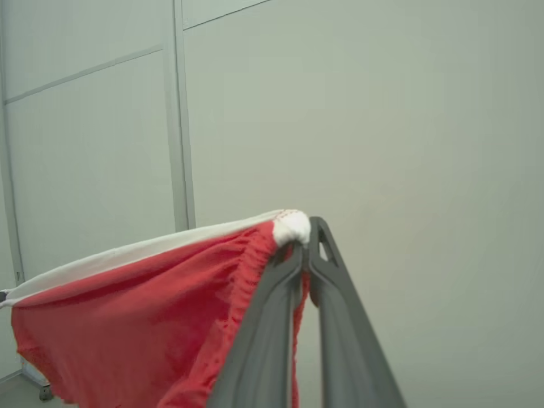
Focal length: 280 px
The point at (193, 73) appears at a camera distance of 537 millimeters.
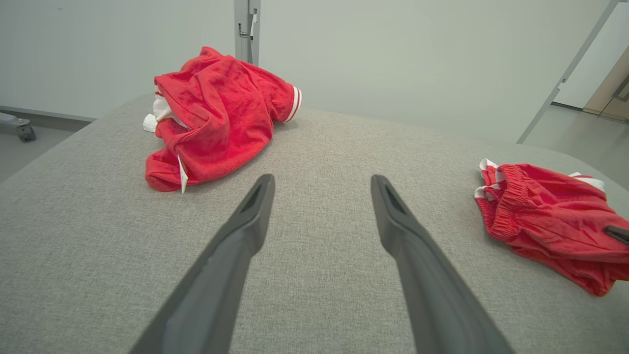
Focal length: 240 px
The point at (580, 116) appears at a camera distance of 2312 millimeters.
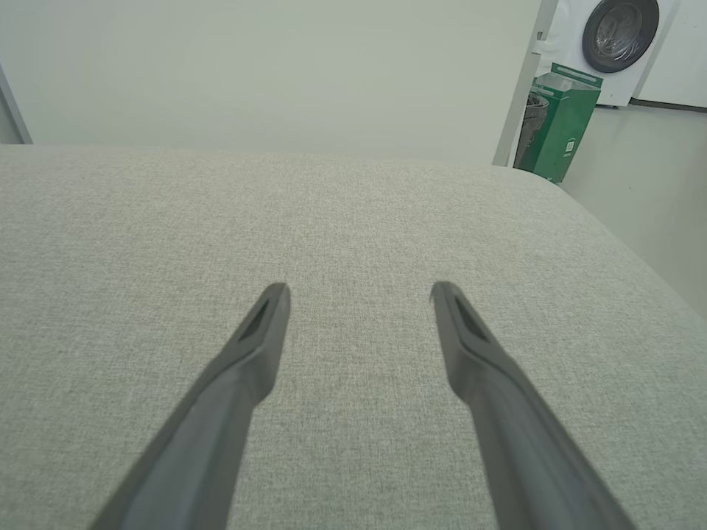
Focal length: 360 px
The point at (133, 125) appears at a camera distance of 659 millimeters.
